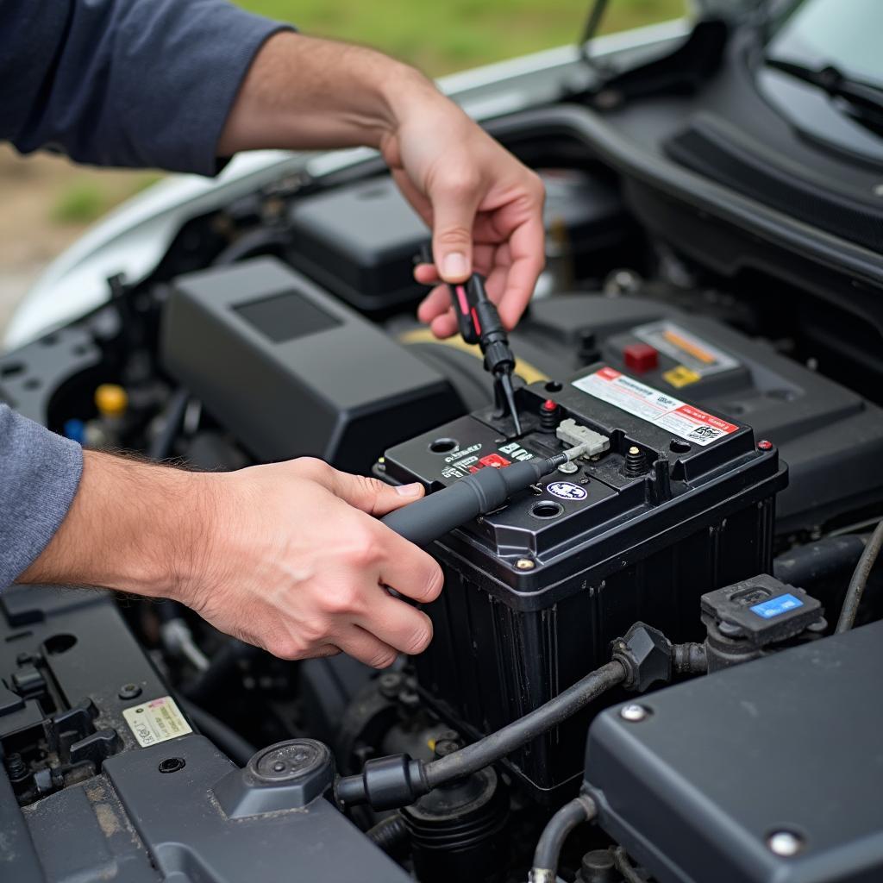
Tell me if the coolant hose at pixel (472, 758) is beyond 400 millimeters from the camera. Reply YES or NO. YES.
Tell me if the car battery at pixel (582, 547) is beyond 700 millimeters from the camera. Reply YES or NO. YES.
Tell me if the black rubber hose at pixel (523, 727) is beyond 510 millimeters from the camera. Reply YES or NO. YES.
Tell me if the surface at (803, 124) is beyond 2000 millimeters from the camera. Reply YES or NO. NO.
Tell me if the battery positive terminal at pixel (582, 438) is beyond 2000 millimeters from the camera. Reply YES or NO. NO.
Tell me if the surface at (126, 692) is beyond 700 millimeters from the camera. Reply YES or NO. YES.
